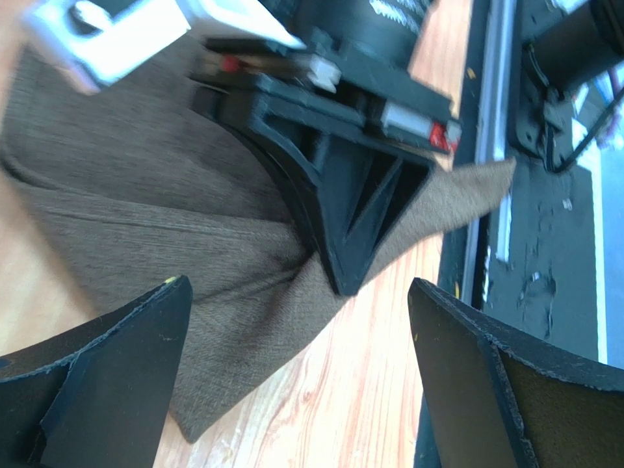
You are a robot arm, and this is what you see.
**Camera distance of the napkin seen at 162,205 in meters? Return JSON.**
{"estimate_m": 0.21}

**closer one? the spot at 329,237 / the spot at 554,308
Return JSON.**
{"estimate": "spot at 329,237"}

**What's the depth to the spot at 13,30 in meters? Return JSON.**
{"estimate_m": 0.20}

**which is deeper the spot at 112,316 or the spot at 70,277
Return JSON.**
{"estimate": "spot at 70,277"}

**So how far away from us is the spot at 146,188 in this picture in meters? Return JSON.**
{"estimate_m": 0.21}

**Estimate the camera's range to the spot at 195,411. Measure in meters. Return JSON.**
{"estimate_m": 0.19}

